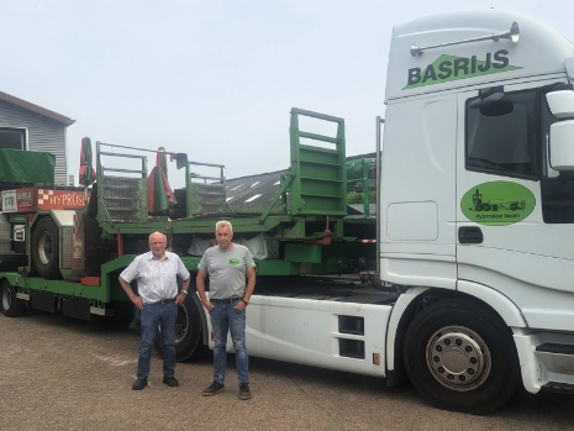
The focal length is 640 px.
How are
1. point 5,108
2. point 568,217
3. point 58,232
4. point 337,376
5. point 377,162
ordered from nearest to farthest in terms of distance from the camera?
point 568,217, point 377,162, point 337,376, point 58,232, point 5,108

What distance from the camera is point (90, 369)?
718cm

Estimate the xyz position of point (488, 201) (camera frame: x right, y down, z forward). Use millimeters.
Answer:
(1547, -104, 4904)

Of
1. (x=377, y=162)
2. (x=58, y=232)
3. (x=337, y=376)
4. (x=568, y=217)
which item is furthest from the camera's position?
(x=58, y=232)

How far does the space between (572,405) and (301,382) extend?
2.49 meters

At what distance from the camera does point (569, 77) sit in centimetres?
462

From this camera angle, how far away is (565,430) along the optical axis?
476cm

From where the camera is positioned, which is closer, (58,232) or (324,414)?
(324,414)

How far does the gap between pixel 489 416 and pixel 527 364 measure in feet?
2.07

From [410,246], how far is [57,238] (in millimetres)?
6277

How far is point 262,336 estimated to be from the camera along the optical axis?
21.5ft

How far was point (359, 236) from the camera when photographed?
723 centimetres

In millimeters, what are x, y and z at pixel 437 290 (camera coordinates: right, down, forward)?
(1240, 620, 5266)

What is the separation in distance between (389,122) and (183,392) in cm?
315

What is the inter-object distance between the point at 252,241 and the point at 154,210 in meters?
2.46

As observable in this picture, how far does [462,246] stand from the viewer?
501 cm

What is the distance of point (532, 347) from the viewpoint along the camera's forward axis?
468cm

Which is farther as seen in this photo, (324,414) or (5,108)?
(5,108)

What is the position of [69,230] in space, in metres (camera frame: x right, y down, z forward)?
(-3.14, 0.21, 9.43)

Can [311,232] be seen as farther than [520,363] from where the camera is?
Yes

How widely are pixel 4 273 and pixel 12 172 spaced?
2586 millimetres

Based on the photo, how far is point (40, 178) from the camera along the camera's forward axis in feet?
44.7

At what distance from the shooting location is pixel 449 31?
17.1 ft
